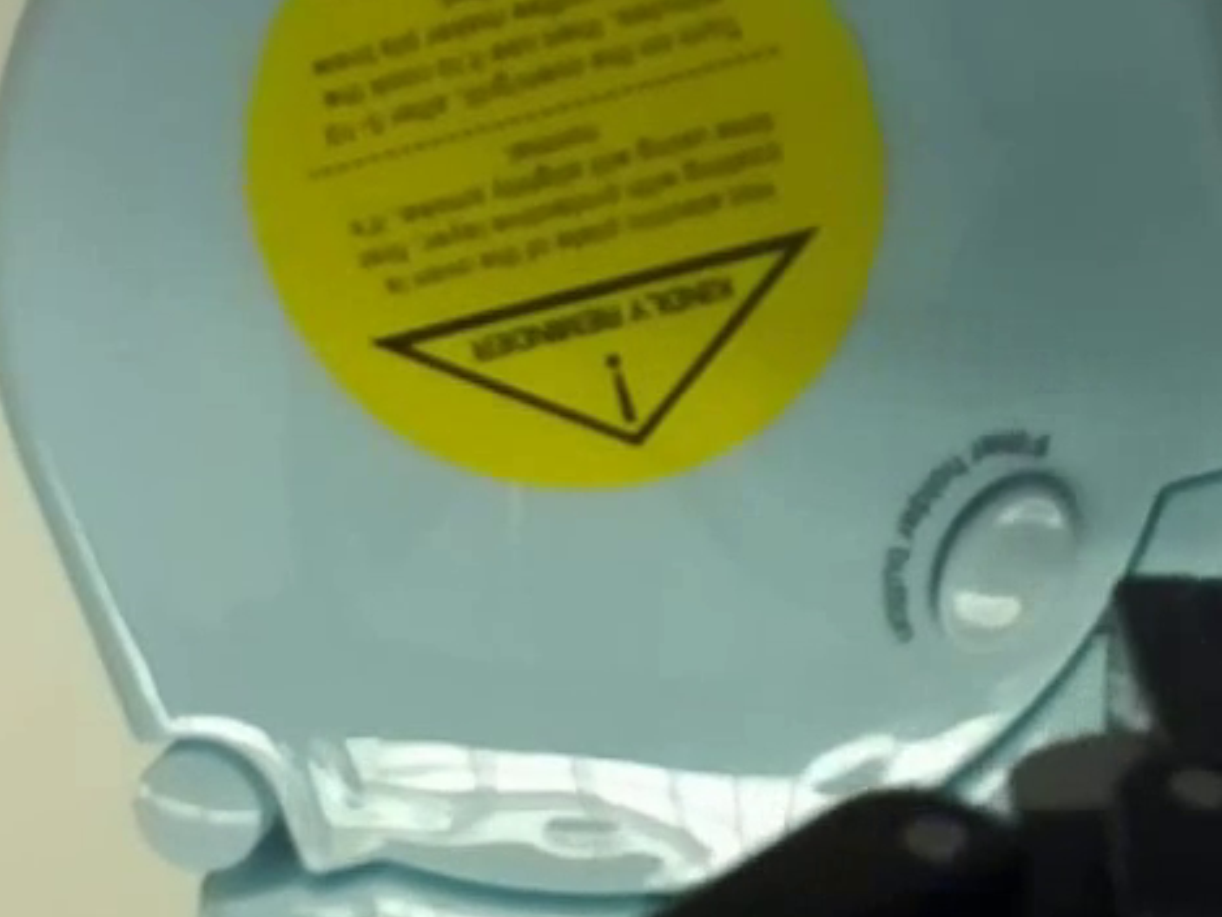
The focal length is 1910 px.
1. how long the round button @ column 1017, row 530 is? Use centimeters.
1.9 cm.
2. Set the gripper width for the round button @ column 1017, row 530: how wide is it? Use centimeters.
1.3 cm.
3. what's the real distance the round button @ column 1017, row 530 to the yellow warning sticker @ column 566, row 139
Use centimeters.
6.0 cm.
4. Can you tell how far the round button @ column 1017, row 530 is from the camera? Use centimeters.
19.8 cm.
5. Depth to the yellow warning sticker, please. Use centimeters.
18.9 cm.
